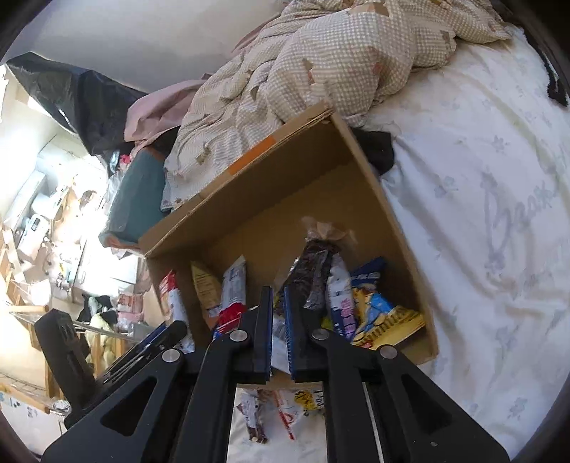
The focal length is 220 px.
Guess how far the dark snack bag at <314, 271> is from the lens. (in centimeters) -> 20.3 cm.
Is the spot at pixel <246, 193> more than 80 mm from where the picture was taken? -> Yes.
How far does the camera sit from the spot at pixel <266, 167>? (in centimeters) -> 17.3 cm.
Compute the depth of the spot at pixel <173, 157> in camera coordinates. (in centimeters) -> 71.3 cm.
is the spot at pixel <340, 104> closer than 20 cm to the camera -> No.
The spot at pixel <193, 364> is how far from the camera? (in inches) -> 2.6 in.
